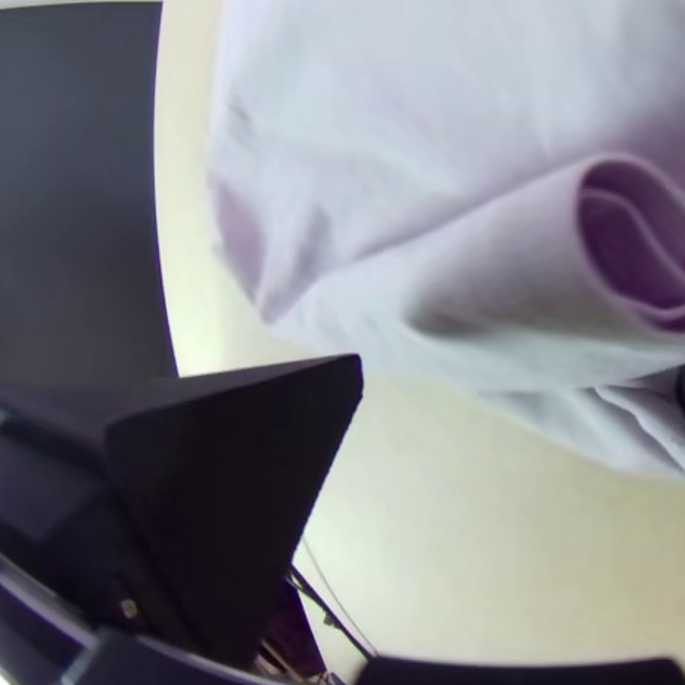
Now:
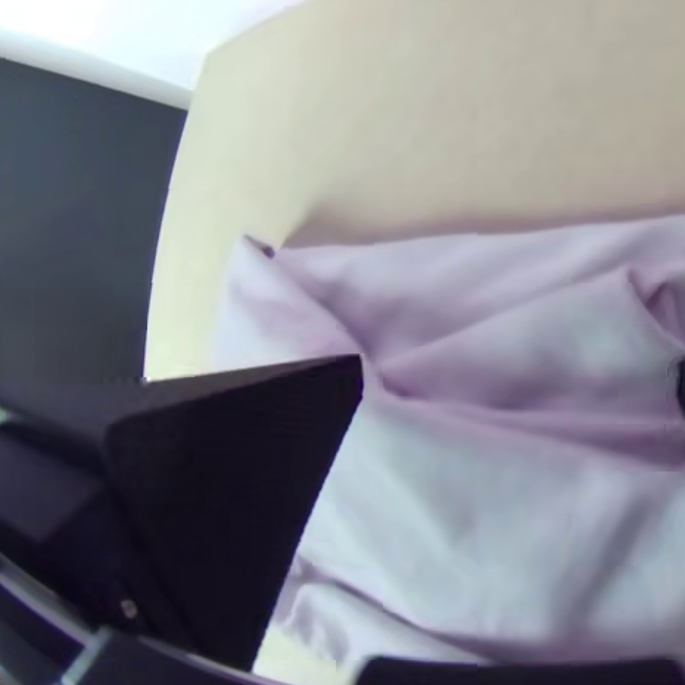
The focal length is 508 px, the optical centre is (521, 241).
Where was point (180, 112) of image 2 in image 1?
[158, 5]
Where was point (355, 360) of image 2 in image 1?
on the gripper
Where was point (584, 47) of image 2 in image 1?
out of view
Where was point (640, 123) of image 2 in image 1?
out of view
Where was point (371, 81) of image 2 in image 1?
out of view
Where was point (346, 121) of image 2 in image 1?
out of view
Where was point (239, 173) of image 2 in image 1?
out of view
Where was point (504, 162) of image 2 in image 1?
out of view
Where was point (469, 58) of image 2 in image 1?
out of view
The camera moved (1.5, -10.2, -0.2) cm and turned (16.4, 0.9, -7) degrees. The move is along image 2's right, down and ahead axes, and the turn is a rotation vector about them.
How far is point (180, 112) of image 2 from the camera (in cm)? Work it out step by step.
Match in image 1: (158, 5)
Lens distortion: too large to triangulate
Estimated depth ≈ 126.6 cm
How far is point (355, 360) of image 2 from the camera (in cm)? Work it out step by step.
Match in image 1: it moves with the camera, so can't triangulate
Estimated depth ≈ 10.1 cm
